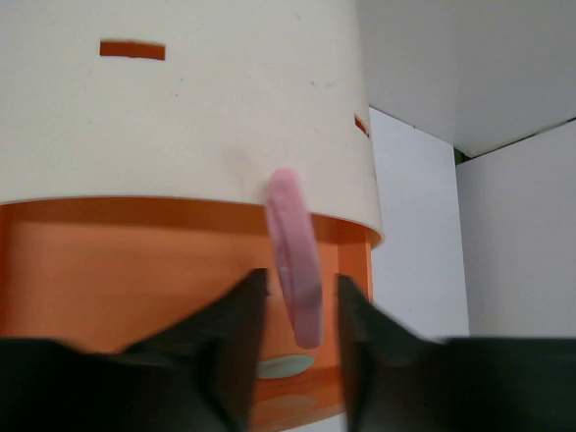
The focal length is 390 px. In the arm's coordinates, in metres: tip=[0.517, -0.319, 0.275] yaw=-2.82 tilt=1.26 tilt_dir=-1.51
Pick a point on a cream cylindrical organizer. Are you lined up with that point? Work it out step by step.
Cream cylindrical organizer: at (151, 115)
Going straight down, the gripper lands at: (298, 282)
Offset right in the image ≈ -0.061 m
Offset up in the image ≈ 0.052 m
Image right, in the arm's axes = (cos(yaw), sin(yaw)) = (cos(-2.82), sin(-2.82)) = (-0.949, -0.316)
Image up, in the arm's axes = (-sin(yaw), cos(yaw)) = (0.316, -0.949)
Move = offset right · image right + offset up · image up = -0.061 · (-0.949, -0.316) + 0.052 · (0.316, -0.949) = (0.074, -0.030) m
Goal = tip + move = (0.517, -0.319) + (0.074, -0.030) = (0.591, -0.349) m
Distance to move = √(0.074² + (-0.030)²) = 0.080 m
Lined up (within 0.02 m)? 0.080 ≥ 0.02, so no
